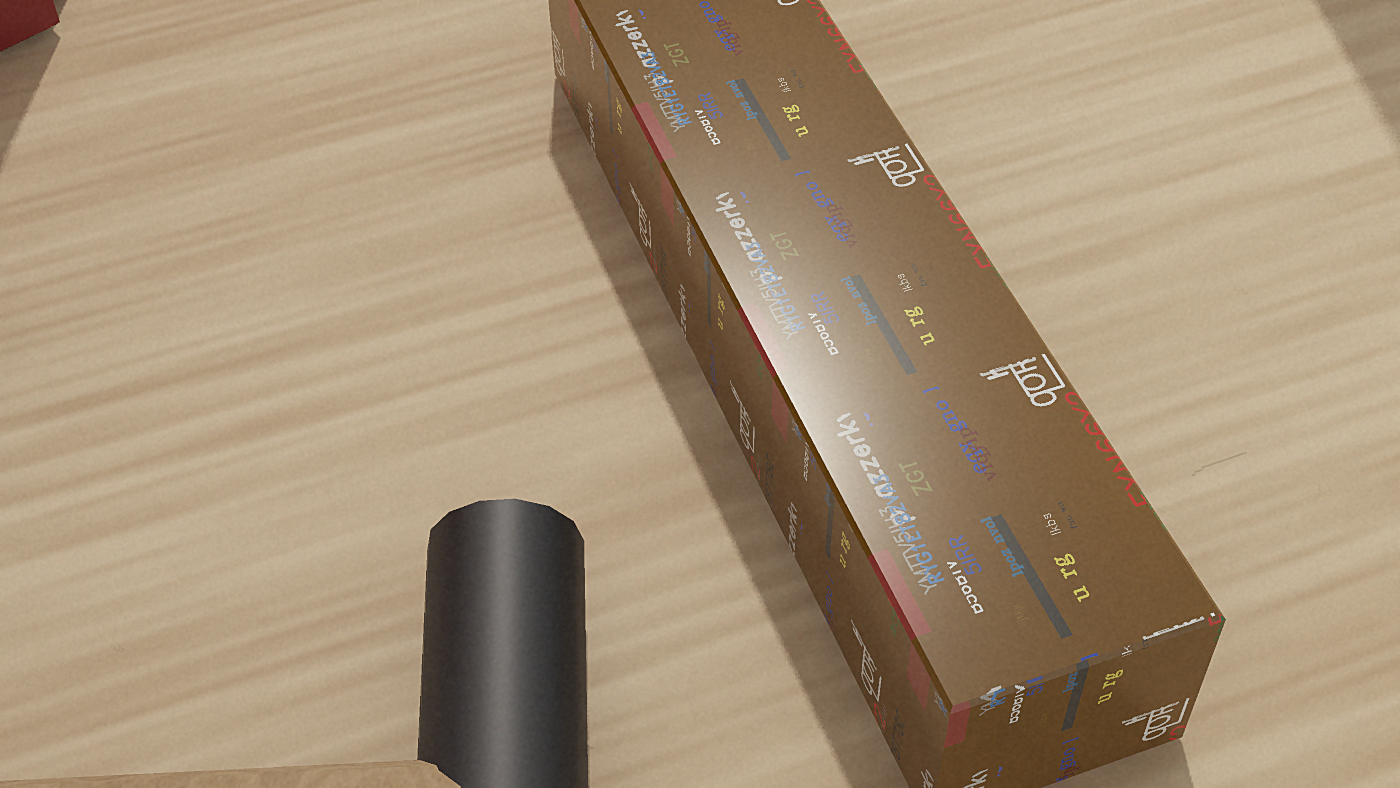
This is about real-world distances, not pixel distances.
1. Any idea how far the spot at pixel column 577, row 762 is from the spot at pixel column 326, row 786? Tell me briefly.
approx 3.8cm
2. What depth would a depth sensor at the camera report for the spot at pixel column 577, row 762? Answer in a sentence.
The camera is 29.5cm from the spot at pixel column 577, row 762.
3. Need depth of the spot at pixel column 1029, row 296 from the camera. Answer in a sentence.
Its depth is about 38.2cm.
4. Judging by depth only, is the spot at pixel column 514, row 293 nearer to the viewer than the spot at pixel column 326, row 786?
no
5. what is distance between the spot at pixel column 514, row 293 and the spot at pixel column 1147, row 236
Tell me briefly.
Close to 13.0cm.
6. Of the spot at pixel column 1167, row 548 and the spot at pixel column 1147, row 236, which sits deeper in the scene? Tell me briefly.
the spot at pixel column 1147, row 236
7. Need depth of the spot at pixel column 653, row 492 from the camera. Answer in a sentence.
Its depth is about 35.2cm.
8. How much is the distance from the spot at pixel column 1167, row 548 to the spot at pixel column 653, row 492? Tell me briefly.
Looks like 9.8cm.
